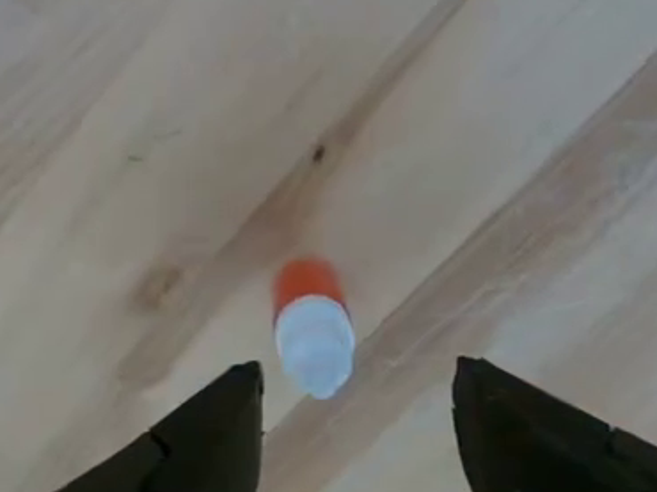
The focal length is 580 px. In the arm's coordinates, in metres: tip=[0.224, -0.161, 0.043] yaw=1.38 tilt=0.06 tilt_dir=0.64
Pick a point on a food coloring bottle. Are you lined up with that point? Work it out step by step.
Food coloring bottle: at (309, 333)
Where the gripper would land: (331, 286)
Error right in the image ~ -0.007 m
Error up in the image ~ -0.005 m
Image right, in the arm's axes = (cos(yaw), sin(yaw)) = (cos(1.38), sin(1.38)) = (0.190, 0.982)
Image up, in the arm's axes = (-sin(yaw), cos(yaw)) = (-0.982, 0.190)
Move = error right * image right + error up * image up = -0.007 * (0.190, 0.982) + (-0.005) * (-0.982, 0.190) = (0.004, -0.008) m
Goal = tip + move = (0.224, -0.161) + (0.004, -0.008) = (0.228, -0.169) m
Length of the move = sqrt(0.004**2 + (-0.008)**2) = 0.009 m
Lined up (within 0.02 m)? 0.009 < 0.02, so yes
